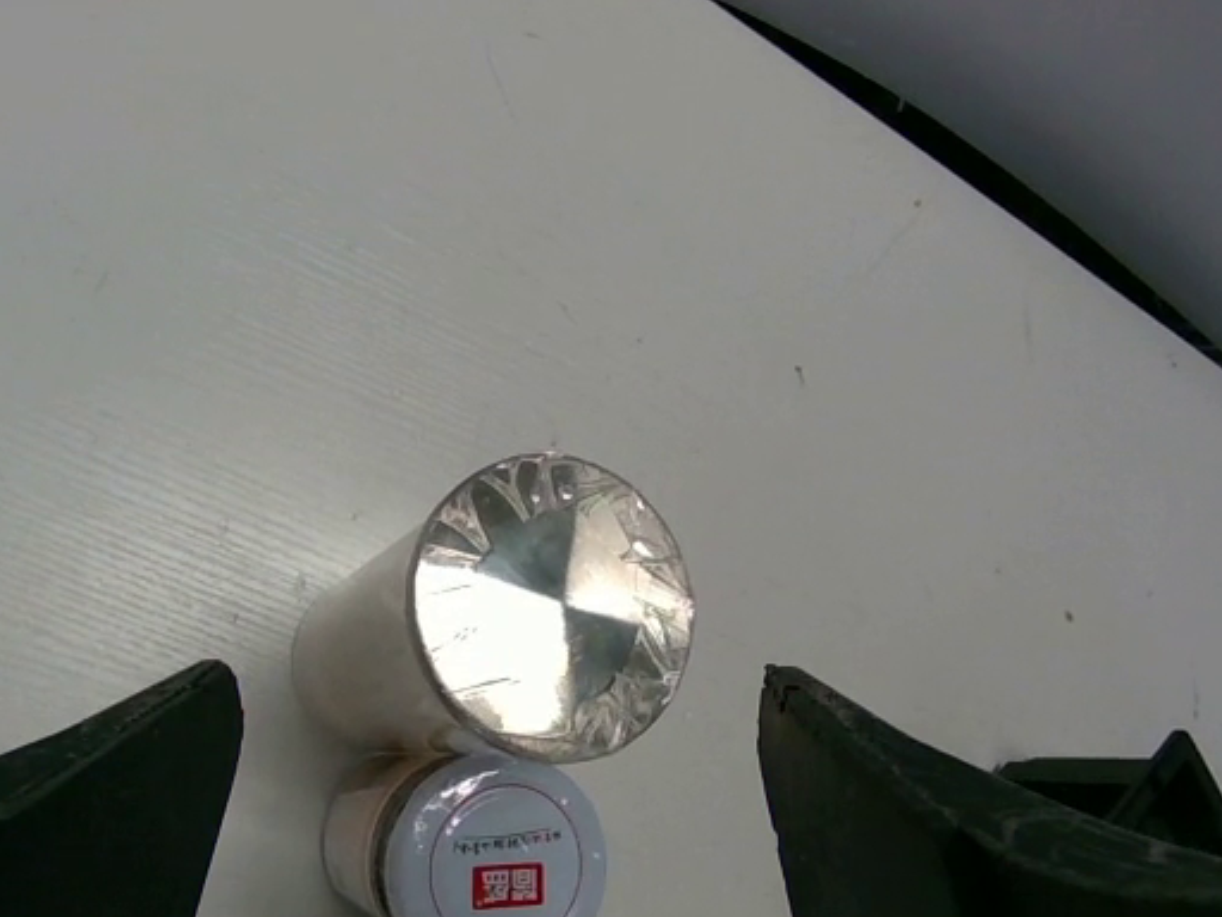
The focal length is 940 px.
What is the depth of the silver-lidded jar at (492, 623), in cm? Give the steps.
True span ≈ 6.2 cm
Endpoints: (417, 531), (599, 755)
Span in pixels = √((599 − 417)² + (755 − 531)²) = 289 px
Depth = focal length × true span / span in pixels = 940 × 6.2 / 289 = 20.2 cm
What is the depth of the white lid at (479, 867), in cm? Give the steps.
True span ≈ 6.3 cm
Endpoints: (386, 846), (603, 895)
Span in pixels = √((603 − 386)² + (895 − 846)²) = 222 px
Depth = focal length × true span / span in pixels = 940 × 6.3 / 222 = 26.7 cm
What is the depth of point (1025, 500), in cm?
50.1
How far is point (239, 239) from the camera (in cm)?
34.7
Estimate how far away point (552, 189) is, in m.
0.41
